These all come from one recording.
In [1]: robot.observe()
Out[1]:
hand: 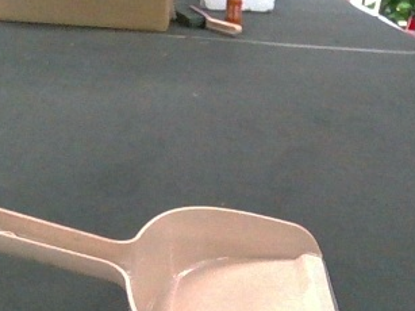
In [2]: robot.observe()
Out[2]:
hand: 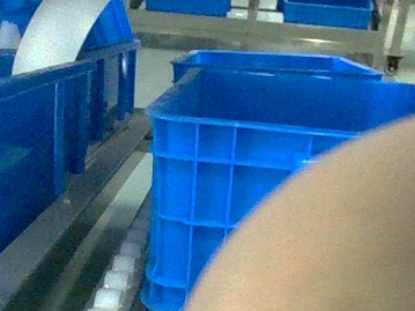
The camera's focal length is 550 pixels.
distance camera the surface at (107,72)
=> I'd estimate 86.5 cm.
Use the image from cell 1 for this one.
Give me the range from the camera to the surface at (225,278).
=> Around 45.9 cm.
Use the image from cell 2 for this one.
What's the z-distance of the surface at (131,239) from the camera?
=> Around 65.2 cm.
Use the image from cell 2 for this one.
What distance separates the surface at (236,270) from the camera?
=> Around 7.2 cm.
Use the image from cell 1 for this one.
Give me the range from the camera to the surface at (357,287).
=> Looks like 45.9 cm.
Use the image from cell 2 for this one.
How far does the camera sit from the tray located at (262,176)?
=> I'd say 40.7 cm.
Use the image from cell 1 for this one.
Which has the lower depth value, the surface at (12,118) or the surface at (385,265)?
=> That would be the surface at (385,265).
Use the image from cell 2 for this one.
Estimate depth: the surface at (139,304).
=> It's 49.0 cm away.
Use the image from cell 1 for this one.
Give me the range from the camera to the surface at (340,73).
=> The camera is 119.1 cm from the surface at (340,73).
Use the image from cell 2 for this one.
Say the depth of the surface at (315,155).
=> Its depth is about 41.0 cm.
